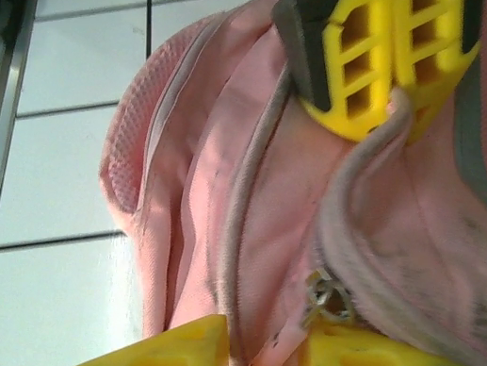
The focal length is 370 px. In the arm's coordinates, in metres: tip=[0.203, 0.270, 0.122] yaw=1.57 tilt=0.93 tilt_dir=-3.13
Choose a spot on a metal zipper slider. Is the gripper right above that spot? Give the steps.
Metal zipper slider: at (328, 297)
Going straight down, the gripper lands at: (260, 334)
Error right in the picture ~ 0.015 m
Error up in the picture ~ 0.005 m
Picture right, in the arm's axes = (cos(yaw), sin(yaw)) = (cos(1.57), sin(1.57)) = (0.001, 1.000)
Picture up, in the arm's axes = (-sin(yaw), cos(yaw)) = (-1.000, 0.001)
Move = error right * picture right + error up * picture up = 0.015 * (0.001, 1.000) + 0.005 * (-1.000, 0.001) = (-0.005, 0.015) m
Target = tip + move = (0.203, 0.270) + (-0.005, 0.015) = (0.198, 0.285) m
Distance to move = sqrt((-0.005)**2 + 0.015**2) = 0.016 m
Lined up (within 0.02 m)? 0.016 < 0.02, so yes
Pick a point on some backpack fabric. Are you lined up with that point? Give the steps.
Backpack fabric: at (263, 201)
Going straight down, the gripper lands at: (260, 334)
Error right in the picture ~ 0.002 m
Error up in the picture ~ 0.038 m
Picture right, in the arm's axes = (cos(yaw), sin(yaw)) = (cos(1.57), sin(1.57)) = (0.001, 1.000)
Picture up, in the arm's axes = (-sin(yaw), cos(yaw)) = (-1.000, 0.001)
Move = error right * picture right + error up * picture up = 0.002 * (0.001, 1.000) + 0.038 * (-1.000, 0.001) = (-0.038, 0.002) m
Target = tip + move = (0.203, 0.270) + (-0.038, 0.002) = (0.165, 0.272) m
Distance to move = sqrt((-0.038)**2 + 0.002**2) = 0.038 m
Lined up (within 0.02 m)? 0.038 >= 0.02, so no
